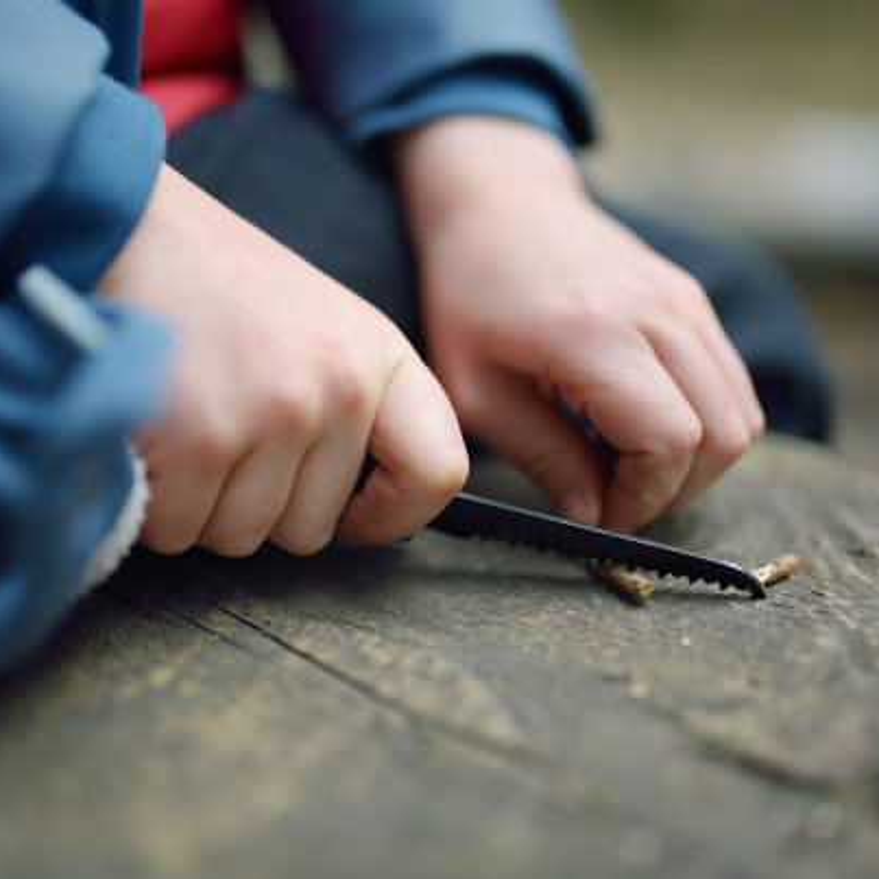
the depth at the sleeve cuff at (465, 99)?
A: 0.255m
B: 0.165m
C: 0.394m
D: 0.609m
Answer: C
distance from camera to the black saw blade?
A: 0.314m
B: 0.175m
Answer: A
